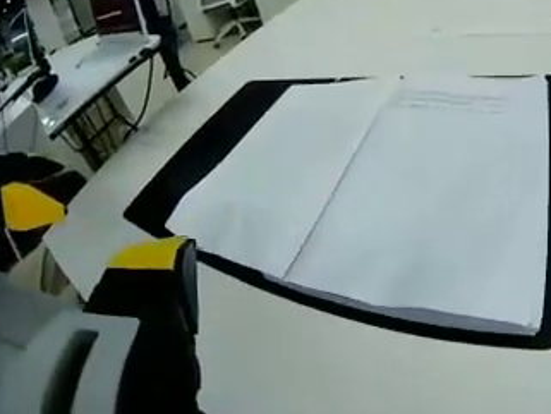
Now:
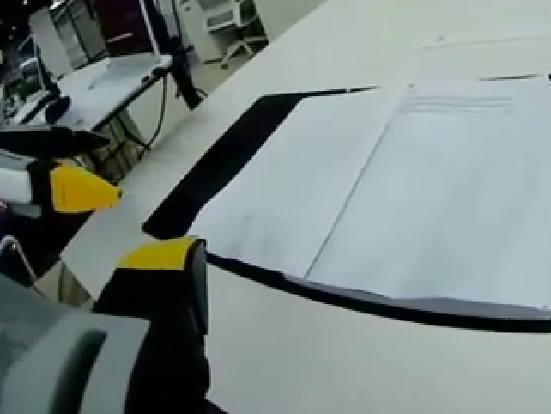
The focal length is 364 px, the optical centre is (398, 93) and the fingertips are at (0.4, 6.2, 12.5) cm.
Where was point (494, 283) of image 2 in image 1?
[480, 292]
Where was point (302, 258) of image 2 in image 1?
[282, 256]
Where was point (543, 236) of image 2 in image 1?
[532, 245]
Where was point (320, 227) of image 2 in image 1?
[302, 224]
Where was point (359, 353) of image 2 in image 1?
[339, 360]
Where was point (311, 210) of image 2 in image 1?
[294, 205]
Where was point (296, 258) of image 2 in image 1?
[275, 256]
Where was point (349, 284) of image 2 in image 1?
[329, 287]
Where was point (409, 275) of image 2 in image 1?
[392, 280]
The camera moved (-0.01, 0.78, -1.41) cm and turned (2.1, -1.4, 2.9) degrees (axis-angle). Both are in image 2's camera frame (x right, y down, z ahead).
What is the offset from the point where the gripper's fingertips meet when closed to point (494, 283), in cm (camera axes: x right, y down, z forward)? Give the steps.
Same point in image 1: (480, 292)
Lens distortion: too large to triangulate
Depth by eye ≈ 21.2 cm
Right of the camera ≈ 6.3 cm
Down from the camera ≈ 12.6 cm
Offset = (right, down, depth) - fingertips = (6.3, 12.6, 21.2) - (0.4, 6.2, 12.5) = (5.9, 6.4, 8.7) cm
Would closing now pinch that exact spot? no
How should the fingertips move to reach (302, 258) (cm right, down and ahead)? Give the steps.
Same point in image 1: (282, 256)
Lens distortion: large, but it has little effect on this depth
With the camera's turn undone = (282, 256) rotated by (-2.1, 1.4, -2.9) degrees = (299, 277)
Shift in y = 277 - 258 = 19 px
Pixels from centre = 277 - 93 = 184 px
Depth = (focal length · move down - pixels from centre · move ahead) / shift = (364 · 0.78 - 184 · (-1.41)) / 19 = (283.92 - (-259.44)) / 19 = 543.36 / 19 = 28.6 cm
Right of the camera ≈ -8.3 cm
Down from the camera ≈ 14.3 cm
Offset = (right, down, depth) - fingertips = (-8.3, 14.3, 28.6) - (0.4, 6.2, 12.5) = (-8.7, 8.1, 16.1) cm
Would closing now pinch that exact spot? no
